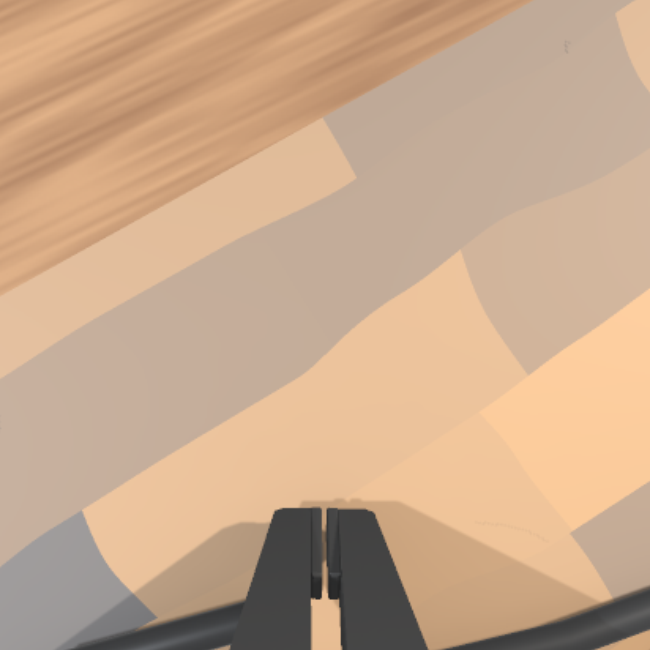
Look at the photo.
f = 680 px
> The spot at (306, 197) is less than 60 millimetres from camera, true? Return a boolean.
False
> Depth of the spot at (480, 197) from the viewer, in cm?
14.7 centimetres.
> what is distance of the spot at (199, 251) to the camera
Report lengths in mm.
140 millimetres.
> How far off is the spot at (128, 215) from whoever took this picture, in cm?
14.1 centimetres.
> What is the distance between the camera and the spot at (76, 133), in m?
0.142 metres.
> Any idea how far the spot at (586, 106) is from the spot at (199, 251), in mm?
89 millimetres.
